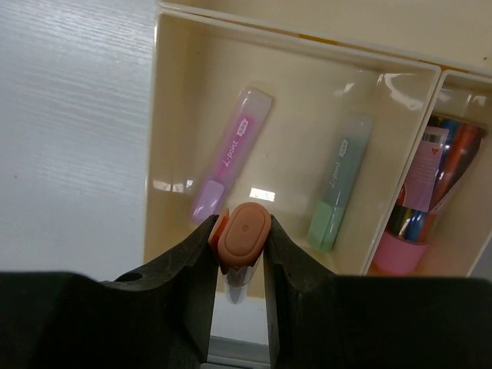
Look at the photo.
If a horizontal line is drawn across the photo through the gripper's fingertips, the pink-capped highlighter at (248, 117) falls above it.
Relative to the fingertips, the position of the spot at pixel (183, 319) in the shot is lower.
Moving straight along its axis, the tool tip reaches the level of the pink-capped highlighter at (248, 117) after 10.0cm.
